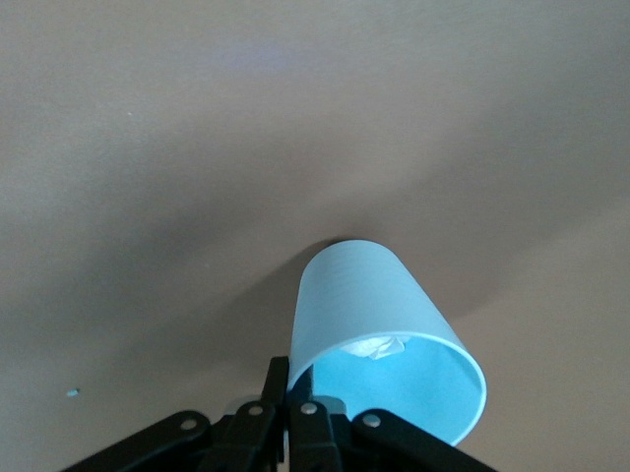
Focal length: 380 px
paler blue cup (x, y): (x=379, y=334)
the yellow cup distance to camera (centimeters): no yellow cup visible
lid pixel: no lid in view
